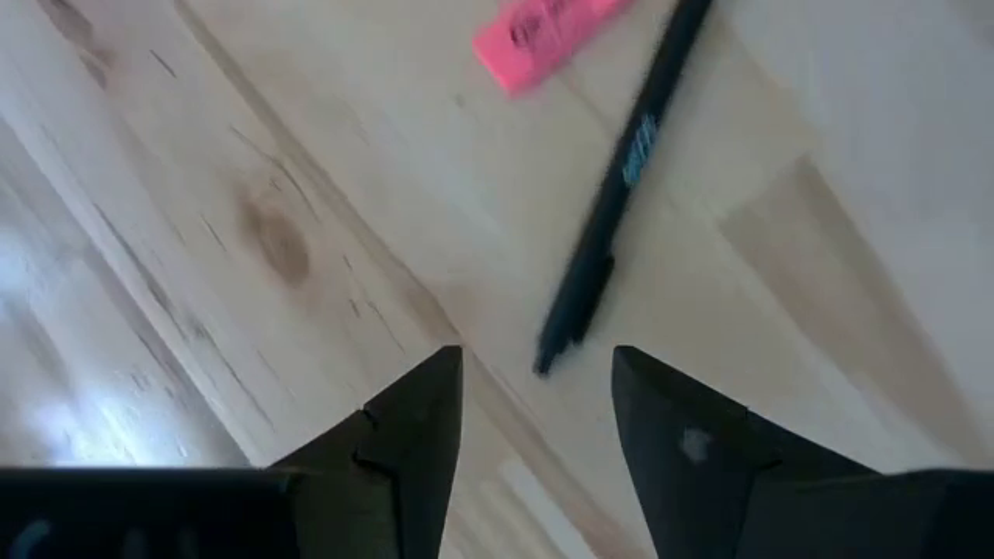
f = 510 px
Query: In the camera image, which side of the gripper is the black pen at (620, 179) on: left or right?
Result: right
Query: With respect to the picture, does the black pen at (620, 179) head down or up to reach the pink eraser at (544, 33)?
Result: up
